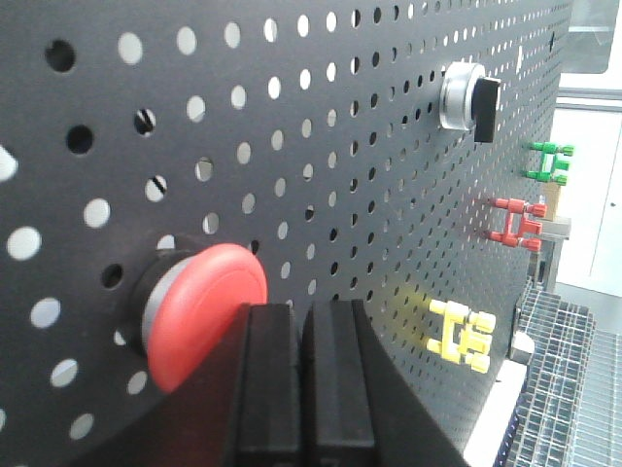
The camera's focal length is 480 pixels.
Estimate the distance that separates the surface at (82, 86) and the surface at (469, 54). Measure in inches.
9.8 inches
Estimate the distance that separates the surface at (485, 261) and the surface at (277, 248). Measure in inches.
13.4 inches
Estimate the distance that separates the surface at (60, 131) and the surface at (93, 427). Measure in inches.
2.9 inches
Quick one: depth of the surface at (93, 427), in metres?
0.120 metres
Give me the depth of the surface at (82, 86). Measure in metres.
0.098 metres
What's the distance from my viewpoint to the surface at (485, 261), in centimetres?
45.2 centimetres
